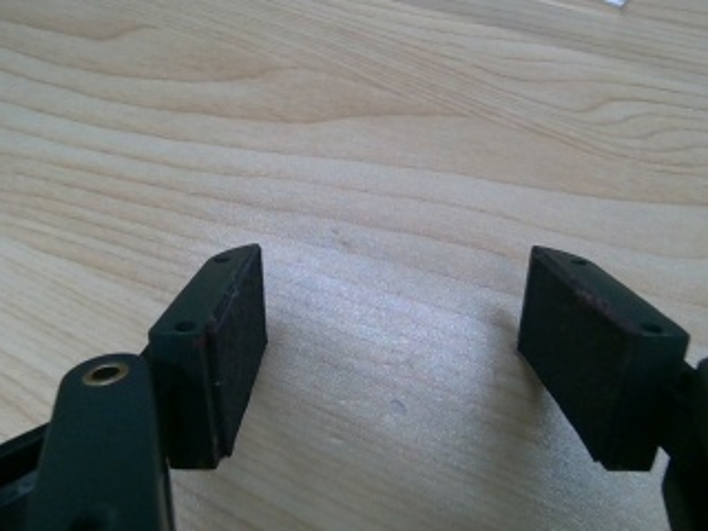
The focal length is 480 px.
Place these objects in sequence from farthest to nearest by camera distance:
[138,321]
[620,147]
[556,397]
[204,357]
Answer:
[620,147], [138,321], [556,397], [204,357]

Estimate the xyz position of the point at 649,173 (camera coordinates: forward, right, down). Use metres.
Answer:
(0.130, 0.081, -0.025)

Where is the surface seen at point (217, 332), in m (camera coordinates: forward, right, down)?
(0.068, -0.019, 0.009)

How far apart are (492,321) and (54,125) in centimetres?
13.4

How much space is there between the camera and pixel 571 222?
12.2 centimetres

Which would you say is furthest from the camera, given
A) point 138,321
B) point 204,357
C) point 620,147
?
point 620,147

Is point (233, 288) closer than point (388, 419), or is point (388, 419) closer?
point (233, 288)

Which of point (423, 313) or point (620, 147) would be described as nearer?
point (423, 313)

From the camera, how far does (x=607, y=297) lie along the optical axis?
0.072 metres

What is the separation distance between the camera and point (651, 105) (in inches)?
5.63

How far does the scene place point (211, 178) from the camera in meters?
0.129

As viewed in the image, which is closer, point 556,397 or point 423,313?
point 556,397

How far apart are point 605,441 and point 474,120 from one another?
0.320 feet

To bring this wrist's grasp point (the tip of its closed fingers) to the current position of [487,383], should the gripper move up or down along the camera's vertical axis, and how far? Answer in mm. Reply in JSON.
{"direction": "down", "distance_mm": 19}

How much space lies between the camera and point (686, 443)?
62mm

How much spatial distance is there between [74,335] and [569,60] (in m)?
0.161

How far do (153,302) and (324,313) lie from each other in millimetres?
40

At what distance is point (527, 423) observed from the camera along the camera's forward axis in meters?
0.098

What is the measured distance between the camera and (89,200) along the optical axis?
0.126 metres

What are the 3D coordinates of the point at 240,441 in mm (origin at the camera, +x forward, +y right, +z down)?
(97, -23, 36)

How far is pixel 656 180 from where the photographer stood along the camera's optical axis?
129 mm

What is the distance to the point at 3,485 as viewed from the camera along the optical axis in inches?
2.42

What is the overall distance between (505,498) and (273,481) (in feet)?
0.147

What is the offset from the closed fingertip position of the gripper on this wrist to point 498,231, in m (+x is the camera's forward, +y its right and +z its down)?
(0.009, 0.027, -0.015)

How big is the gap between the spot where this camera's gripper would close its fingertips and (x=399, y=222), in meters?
0.020

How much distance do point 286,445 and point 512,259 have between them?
6.7cm

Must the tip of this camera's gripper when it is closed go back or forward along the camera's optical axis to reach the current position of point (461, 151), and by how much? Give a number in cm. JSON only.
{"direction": "forward", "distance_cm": 2.2}
